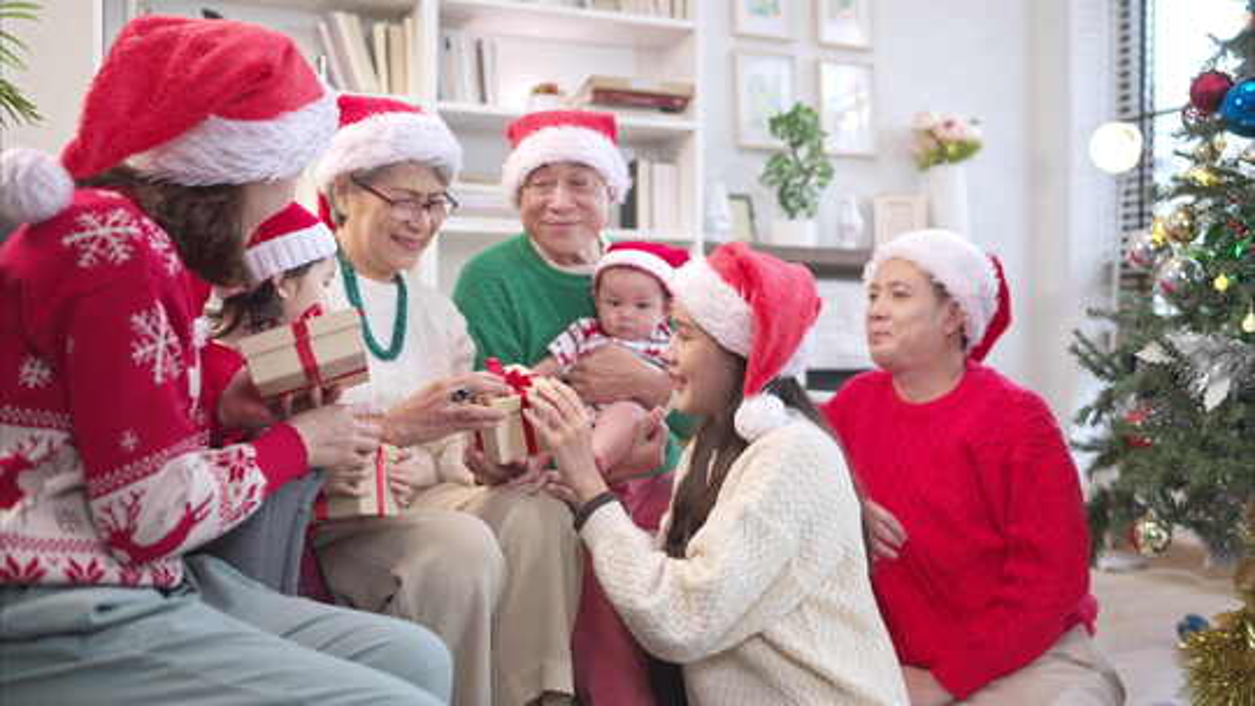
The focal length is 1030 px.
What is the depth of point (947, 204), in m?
4.816
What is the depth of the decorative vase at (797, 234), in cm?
452.3
